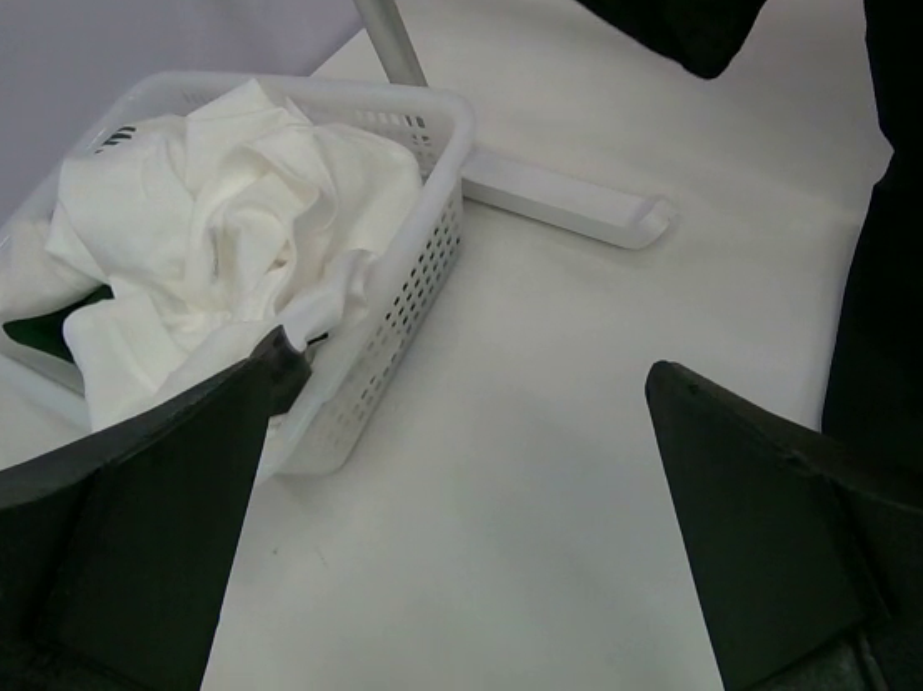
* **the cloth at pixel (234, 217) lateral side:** Left.
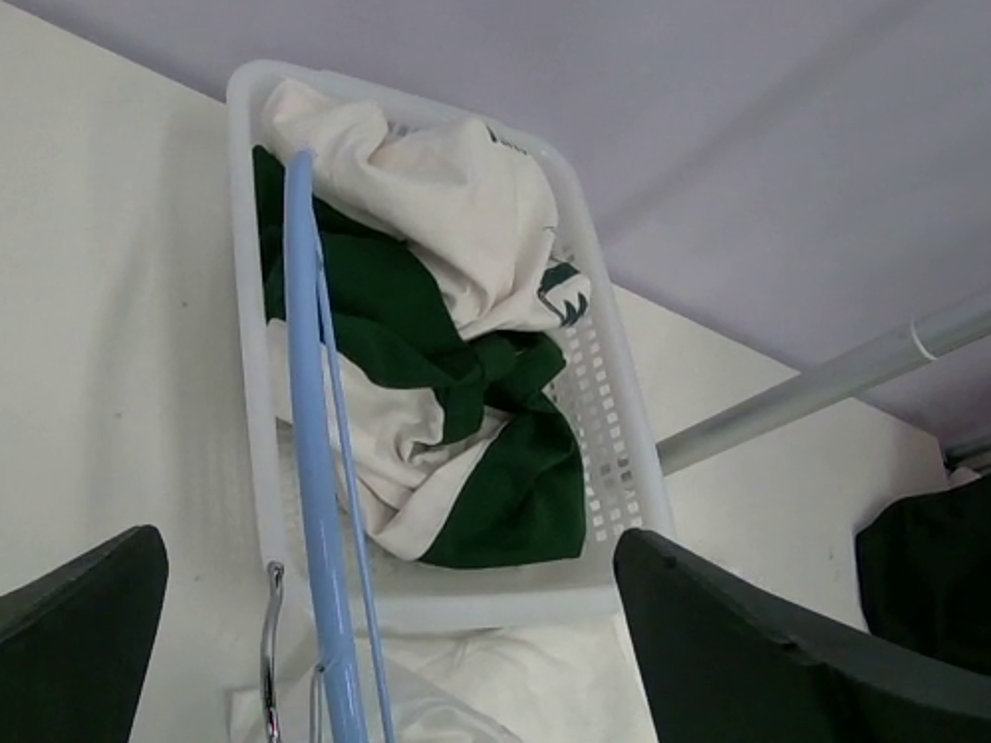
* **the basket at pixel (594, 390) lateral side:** Right.
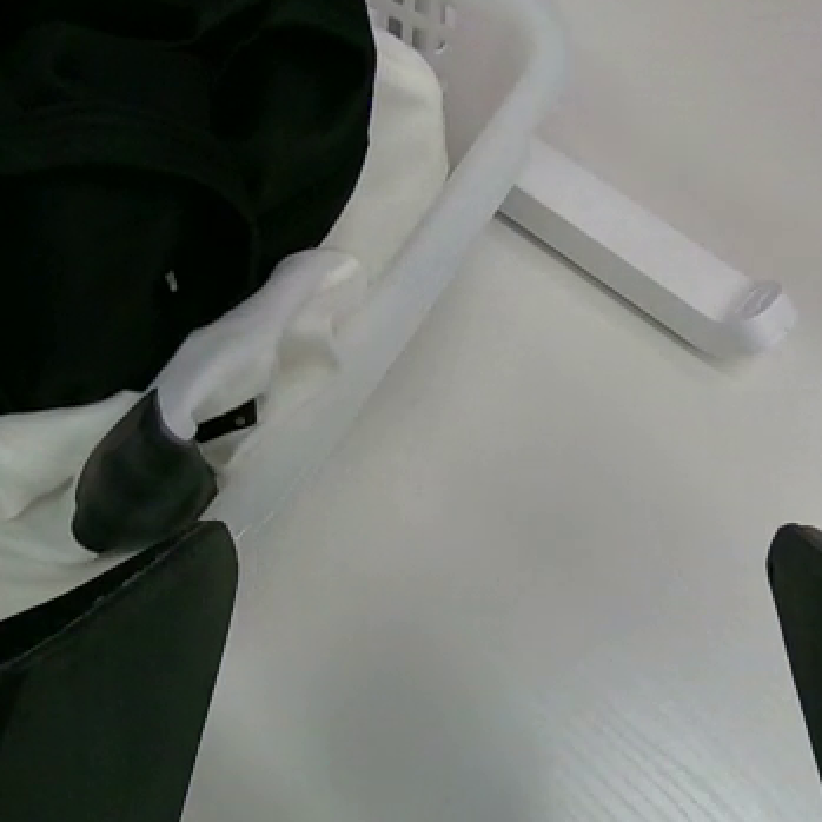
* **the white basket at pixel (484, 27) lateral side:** Left.
